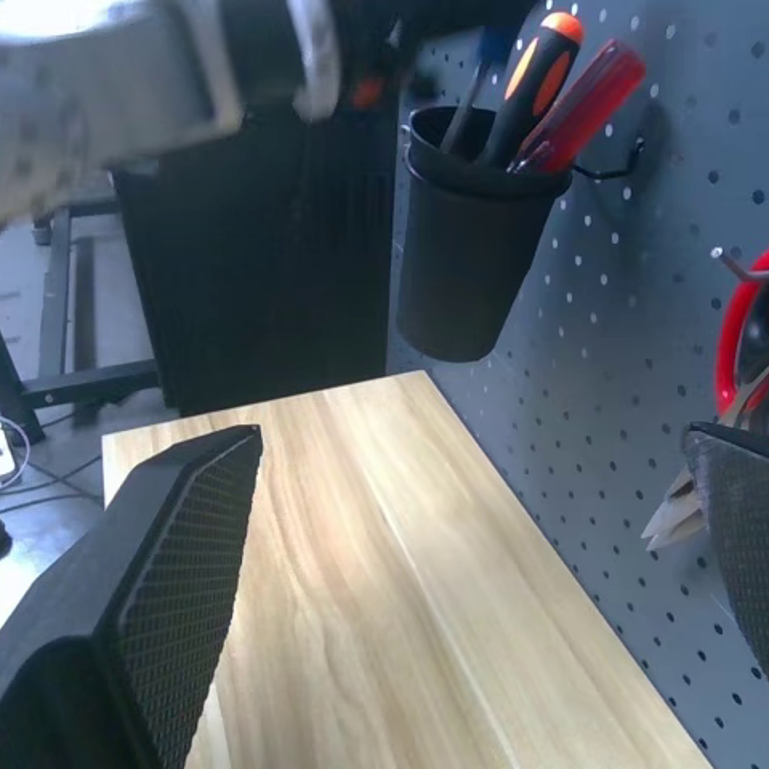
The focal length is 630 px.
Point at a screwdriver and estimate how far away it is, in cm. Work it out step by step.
Position in the image: (534, 87)
Endpoints: (510, 80), (553, 102)
Size in pixels = √((553 - 510)² + (102 - 80)²) = 48 px
Real size ≈ 2.2 cm
Distance from the camera = focal length · real size / size in pixels = 630 · 2.2 / 48 = 28.9 cm
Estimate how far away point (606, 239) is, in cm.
33.5
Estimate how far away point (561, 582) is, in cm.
42.7
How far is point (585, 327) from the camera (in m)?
0.365
